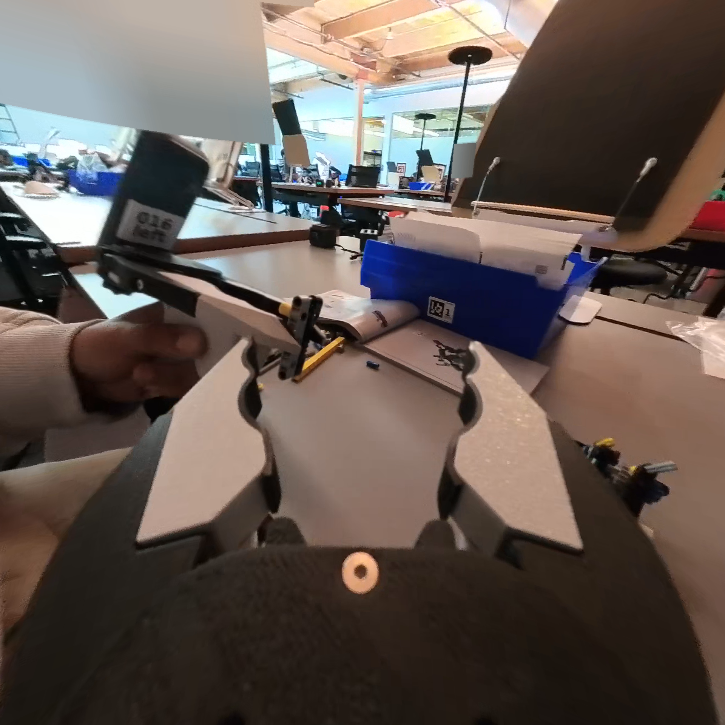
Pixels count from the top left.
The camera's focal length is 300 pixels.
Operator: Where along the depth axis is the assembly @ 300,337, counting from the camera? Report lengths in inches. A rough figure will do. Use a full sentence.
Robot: Measured from the camera, the assembly @ 300,337 is 7 in away.
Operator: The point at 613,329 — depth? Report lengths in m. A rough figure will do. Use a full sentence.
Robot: The z-distance from the camera to the point at 613,329 is 0.48 m.
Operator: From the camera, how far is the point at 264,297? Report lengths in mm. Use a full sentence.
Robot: In camera coordinates, the point at 264,297 has a depth of 216 mm.
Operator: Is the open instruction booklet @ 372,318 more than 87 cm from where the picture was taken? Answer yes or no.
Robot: no
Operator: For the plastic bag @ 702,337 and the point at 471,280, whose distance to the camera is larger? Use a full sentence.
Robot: Between the plastic bag @ 702,337 and the point at 471,280, the object deeper in the scene is the plastic bag @ 702,337.
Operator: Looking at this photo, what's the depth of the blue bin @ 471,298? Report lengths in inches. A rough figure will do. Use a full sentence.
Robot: The blue bin @ 471,298 appears at a camera distance of 15 in.
